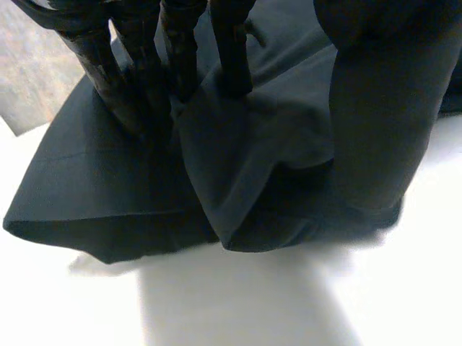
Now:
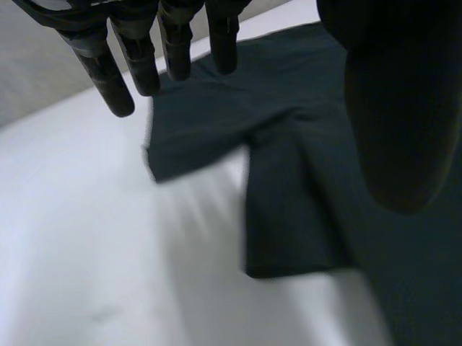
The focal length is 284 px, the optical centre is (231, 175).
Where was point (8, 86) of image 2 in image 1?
[44, 89]
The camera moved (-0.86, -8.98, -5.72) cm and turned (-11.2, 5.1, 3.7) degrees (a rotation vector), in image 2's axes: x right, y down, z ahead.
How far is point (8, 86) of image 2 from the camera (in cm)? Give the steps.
Match in image 1: (44, 89)
Lens distortion: small
Corrected for the turn = (44, 89) rotated by (11.2, -5.1, -3.7) degrees = (-21, 30)
Disparity in y = 30 - 86 = -56 px
Pixels from centre = 30 - 175 = -145 px
Depth = (focal length × move down - pixels from centre × move ahead) / disparity = (284 × (-8.98) - (-145) × (-5.72)) / (-56) = (-2550.32 - 829.4) / (-56) = -3379.72 / (-56) = 60.4 cm
